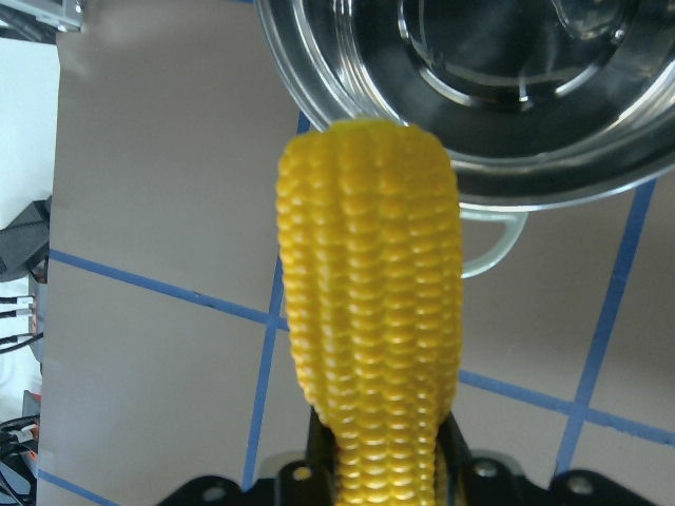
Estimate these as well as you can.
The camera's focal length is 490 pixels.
### If you measured straight from the spot at (397, 442) to the spot at (206, 348) with a ruler, what would you get?
a: 48.3 cm
b: 32.2 cm
b

### How far away does the spot at (167, 192) sit from the point where this was shot?
a: 72.7 cm
b: 23.4 cm
c: 41.3 cm
c

### Which of the two, the spot at (107, 291) or the spot at (464, 97), is further from the camera?
a: the spot at (107, 291)
b: the spot at (464, 97)
a

### How far into the scene is the spot at (655, 449), counting from the camera?
a: 20.8 cm
b: 32.9 cm
c: 82.2 cm
d: 52.0 cm
b

### Is distance camera to the spot at (64, 376) smaller than 70 cm?
a: No
b: Yes
b

### Find the distance between the spot at (397, 442) and the camera.
a: 46.7 cm
b: 25.0 cm
c: 13.3 cm
c

### Estimate the distance between the camera and the spot at (206, 348).
a: 42.5 cm
b: 85.7 cm
c: 172.6 cm
a

### How much distance lies between the spot at (64, 376) and the spot at (167, 192), point to point?
a: 35.6 cm
b: 56.5 cm
c: 22.4 cm
c

